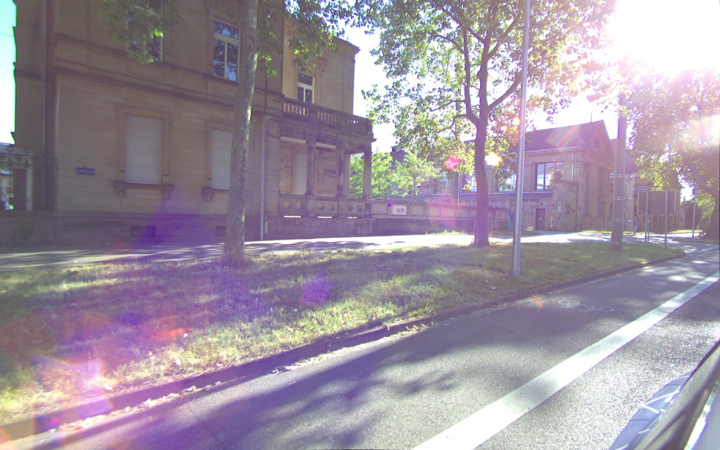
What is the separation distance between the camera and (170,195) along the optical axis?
1225 centimetres

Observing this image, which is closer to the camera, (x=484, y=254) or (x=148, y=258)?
(x=148, y=258)

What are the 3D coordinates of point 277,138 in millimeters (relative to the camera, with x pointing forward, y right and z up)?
(14726, -3060, 3106)

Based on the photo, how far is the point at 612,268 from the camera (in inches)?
417

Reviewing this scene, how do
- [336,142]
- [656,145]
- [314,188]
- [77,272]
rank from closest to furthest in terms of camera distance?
[77,272] < [336,142] < [314,188] < [656,145]

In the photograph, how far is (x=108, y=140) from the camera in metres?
11.1

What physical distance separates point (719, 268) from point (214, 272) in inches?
601

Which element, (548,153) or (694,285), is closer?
(694,285)

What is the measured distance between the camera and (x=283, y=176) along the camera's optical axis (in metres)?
17.1

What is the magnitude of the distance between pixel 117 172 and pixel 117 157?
447 mm

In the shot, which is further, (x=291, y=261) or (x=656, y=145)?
(x=656, y=145)

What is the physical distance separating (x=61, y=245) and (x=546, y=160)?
40.5m

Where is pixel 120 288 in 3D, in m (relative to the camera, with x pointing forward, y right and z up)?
(5.54, -3.49, -0.97)

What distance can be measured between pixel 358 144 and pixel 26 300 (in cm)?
1421

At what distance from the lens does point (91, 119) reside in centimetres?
1083

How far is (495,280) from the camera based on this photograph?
717 centimetres

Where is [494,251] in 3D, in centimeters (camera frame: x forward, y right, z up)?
(1276, 479, -101)

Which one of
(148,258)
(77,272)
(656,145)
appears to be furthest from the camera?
(656,145)

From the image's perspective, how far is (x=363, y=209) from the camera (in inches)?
708

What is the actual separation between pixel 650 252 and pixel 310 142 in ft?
47.4

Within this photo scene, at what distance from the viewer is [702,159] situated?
1615 inches

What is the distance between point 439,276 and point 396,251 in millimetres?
4220

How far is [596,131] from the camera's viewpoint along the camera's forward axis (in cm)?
3650
